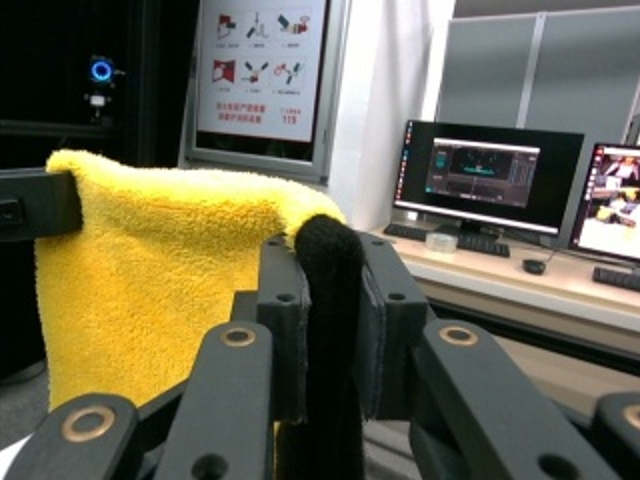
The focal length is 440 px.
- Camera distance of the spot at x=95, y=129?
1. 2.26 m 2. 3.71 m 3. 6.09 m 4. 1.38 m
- 4. 1.38 m
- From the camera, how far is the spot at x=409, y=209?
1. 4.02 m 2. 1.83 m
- 2. 1.83 m
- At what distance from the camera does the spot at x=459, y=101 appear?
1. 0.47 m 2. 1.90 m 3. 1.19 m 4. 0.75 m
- 2. 1.90 m
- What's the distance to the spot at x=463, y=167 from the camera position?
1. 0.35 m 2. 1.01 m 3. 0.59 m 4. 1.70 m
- 4. 1.70 m
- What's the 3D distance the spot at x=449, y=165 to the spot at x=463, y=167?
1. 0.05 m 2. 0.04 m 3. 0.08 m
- 1. 0.05 m
